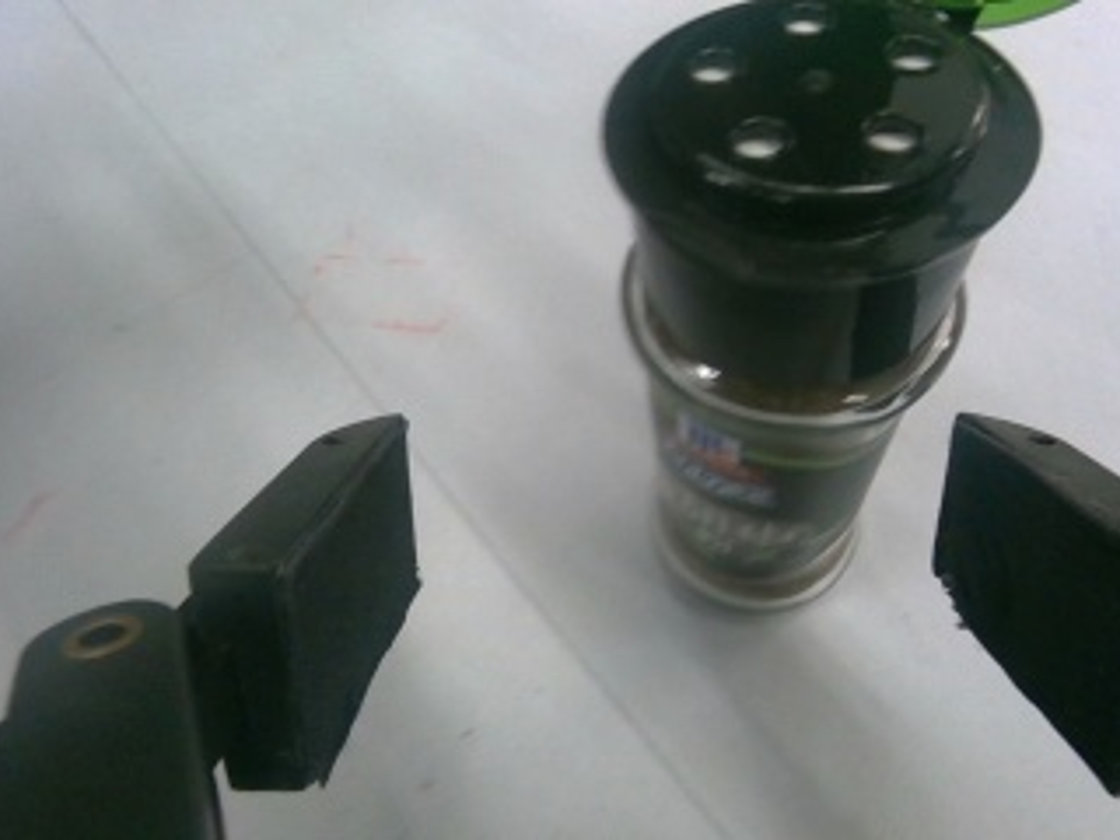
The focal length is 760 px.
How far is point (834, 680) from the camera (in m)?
0.143
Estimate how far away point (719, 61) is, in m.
0.075
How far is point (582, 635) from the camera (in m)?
0.153
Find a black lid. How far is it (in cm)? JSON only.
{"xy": [824, 131], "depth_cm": 6.9}
